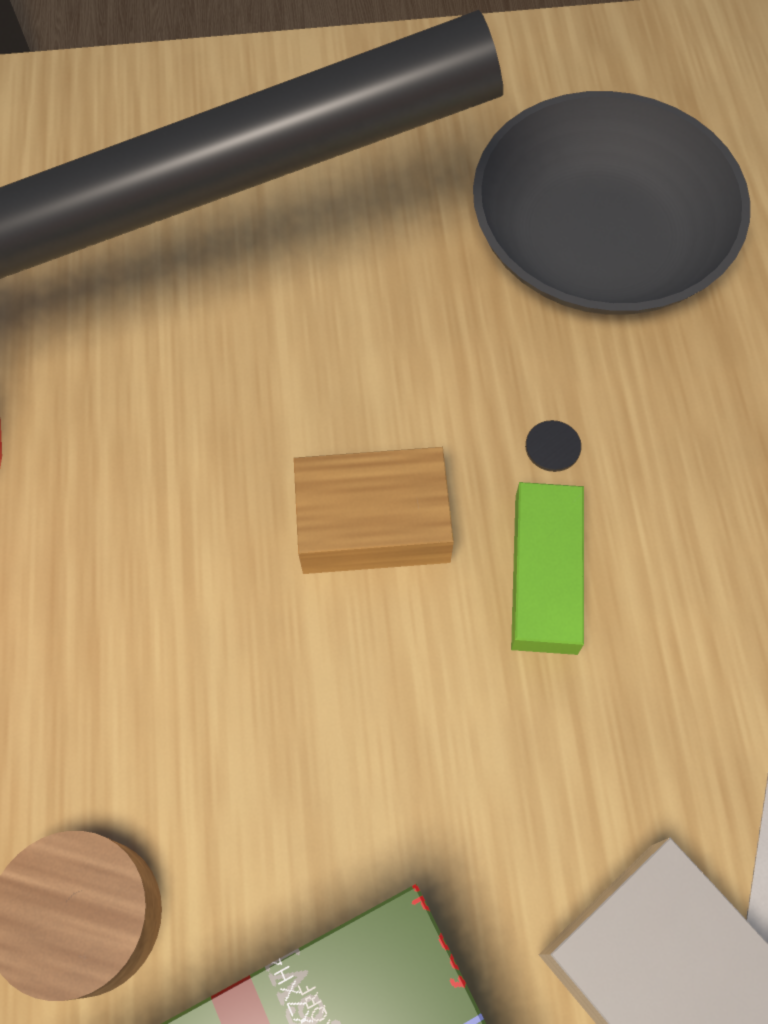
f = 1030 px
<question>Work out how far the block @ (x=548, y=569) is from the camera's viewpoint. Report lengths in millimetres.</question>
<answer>321 mm</answer>
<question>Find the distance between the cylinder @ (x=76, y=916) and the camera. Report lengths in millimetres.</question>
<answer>273 mm</answer>
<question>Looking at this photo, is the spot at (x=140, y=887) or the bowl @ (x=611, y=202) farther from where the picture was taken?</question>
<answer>the bowl @ (x=611, y=202)</answer>
